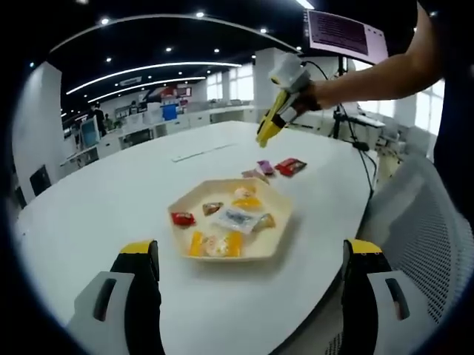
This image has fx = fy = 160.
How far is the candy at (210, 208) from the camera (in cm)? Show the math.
True size ~ 3.6 cm
Edge pixels: (203, 210), (221, 206)
Apparent size = sqrt((221 - 203)**2 + (210 - 206)**2) = 18 px
Distance = focal length * true size / apparent size = 160 * 3.6 / 18 = 32.0 cm
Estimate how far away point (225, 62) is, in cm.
448.0
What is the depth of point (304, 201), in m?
0.32
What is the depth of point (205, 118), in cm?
262.9
